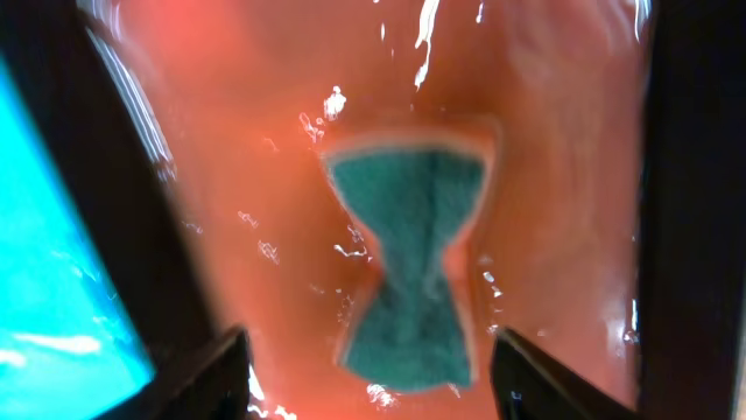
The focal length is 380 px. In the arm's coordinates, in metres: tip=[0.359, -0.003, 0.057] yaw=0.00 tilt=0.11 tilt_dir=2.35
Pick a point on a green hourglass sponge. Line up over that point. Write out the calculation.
Green hourglass sponge: pixel (408, 280)
Going straight down, the gripper lands at: (378, 276)
Gap right in the picture ≈ 0.010 m
Gap up in the picture ≈ 0.000 m
Picture right, in the arm's axes = (cos(yaw), sin(yaw)) = (cos(0.00), sin(0.00)) = (1.000, 0.000)
Picture up, in the arm's axes = (-sin(yaw), cos(yaw)) = (0.000, 1.000)
Move = gap right · picture right + gap up · picture up = 0.010 · (1.000, 0.000) + 0.000 · (0.000, 1.000) = (0.010, 0.000) m
New position = tip + move = (0.359, -0.003) + (0.010, 0.000) = (0.369, -0.003) m
Distance to move = √(0.010² + 0.000²) = 0.010 m
Lined up before moving (within 0.02 m)? 0.010 < 0.02, so yes
